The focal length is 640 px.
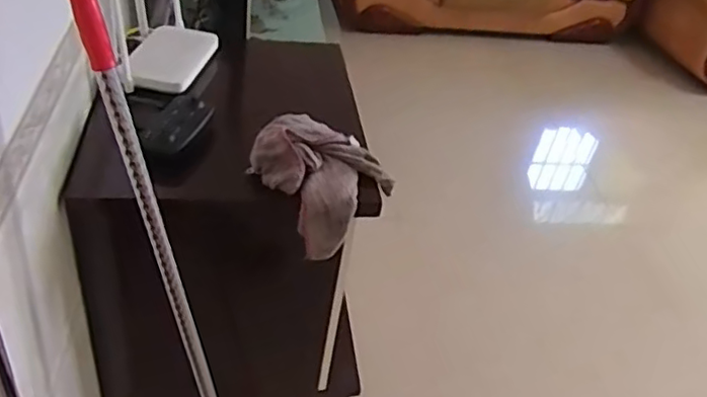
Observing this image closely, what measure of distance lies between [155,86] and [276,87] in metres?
0.36

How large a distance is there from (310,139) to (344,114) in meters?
0.46

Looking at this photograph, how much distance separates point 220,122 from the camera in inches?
55.80

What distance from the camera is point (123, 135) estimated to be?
0.67 meters

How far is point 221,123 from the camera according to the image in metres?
1.41

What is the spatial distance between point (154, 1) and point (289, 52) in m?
0.87

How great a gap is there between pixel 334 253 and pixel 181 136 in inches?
11.12

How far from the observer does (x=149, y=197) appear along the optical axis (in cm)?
72.9

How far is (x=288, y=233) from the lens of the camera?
91.6cm

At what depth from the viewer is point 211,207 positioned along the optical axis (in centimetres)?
88.0

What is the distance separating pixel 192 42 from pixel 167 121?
0.25 meters

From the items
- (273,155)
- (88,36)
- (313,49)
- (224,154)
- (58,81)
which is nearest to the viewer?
(88,36)

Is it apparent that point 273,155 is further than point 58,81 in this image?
Yes

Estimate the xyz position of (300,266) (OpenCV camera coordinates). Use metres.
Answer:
(-0.078, 0.100, 0.939)

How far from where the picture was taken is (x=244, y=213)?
2.938 feet

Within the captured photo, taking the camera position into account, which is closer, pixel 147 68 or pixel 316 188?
pixel 316 188

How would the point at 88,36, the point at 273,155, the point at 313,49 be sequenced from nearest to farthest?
the point at 88,36 → the point at 273,155 → the point at 313,49

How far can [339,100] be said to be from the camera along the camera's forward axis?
1376mm

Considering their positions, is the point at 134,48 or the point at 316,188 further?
the point at 134,48

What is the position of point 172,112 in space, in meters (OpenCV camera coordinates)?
(-0.275, -0.130, 0.959)

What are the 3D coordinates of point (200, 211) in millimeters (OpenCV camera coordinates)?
(-213, 18, 882)

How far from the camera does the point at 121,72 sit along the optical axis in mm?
1024

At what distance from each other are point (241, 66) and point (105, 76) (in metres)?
0.72
